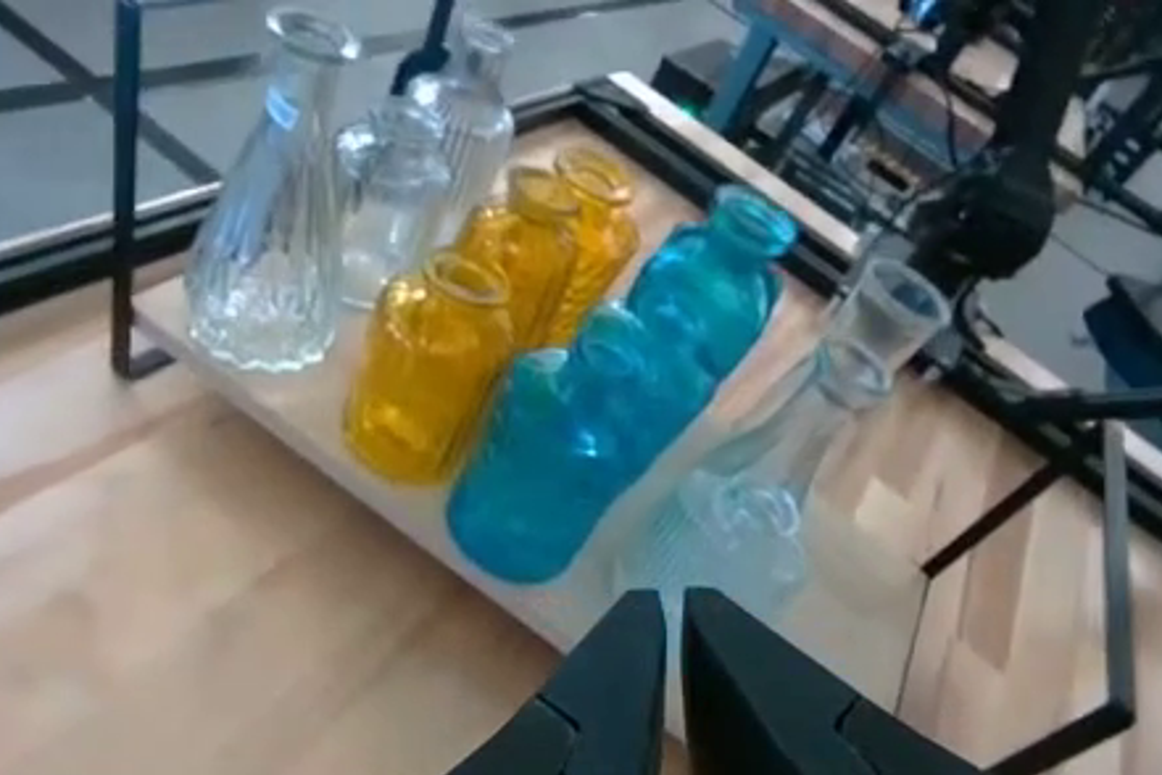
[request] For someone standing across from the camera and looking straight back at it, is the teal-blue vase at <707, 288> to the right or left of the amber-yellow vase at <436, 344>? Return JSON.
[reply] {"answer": "left"}
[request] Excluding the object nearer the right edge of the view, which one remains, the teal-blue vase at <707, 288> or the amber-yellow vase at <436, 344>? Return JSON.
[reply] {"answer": "the amber-yellow vase"}
